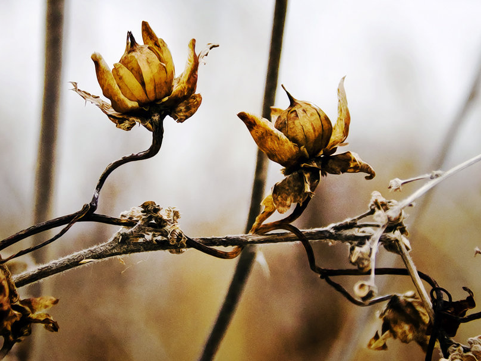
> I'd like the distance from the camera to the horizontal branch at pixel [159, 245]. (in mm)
78mm
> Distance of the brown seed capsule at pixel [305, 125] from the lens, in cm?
7.5cm
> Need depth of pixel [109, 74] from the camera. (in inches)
2.8in
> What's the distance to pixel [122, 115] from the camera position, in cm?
7.6cm
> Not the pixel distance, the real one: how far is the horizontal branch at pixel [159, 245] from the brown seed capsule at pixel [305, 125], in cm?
3.2cm
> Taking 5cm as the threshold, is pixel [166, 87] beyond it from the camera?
Yep
